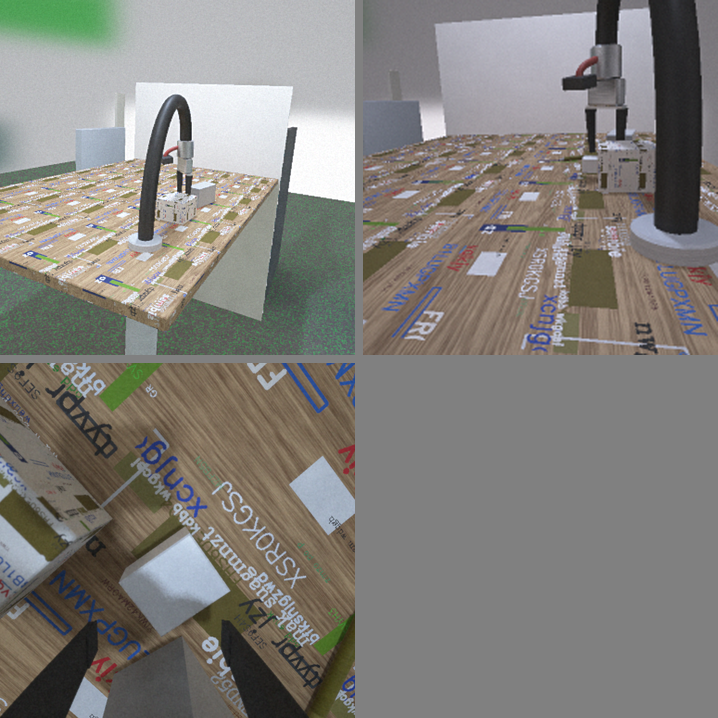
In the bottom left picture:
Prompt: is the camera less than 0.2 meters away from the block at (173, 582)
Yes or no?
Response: yes

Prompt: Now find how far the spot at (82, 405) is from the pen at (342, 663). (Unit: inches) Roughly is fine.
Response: 9

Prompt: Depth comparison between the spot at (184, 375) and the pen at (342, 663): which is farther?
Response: pen at (342, 663)

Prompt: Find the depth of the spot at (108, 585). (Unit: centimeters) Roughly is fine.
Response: 17

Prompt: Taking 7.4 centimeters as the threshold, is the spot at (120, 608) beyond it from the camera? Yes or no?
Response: yes

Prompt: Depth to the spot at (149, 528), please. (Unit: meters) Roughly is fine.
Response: 0.17

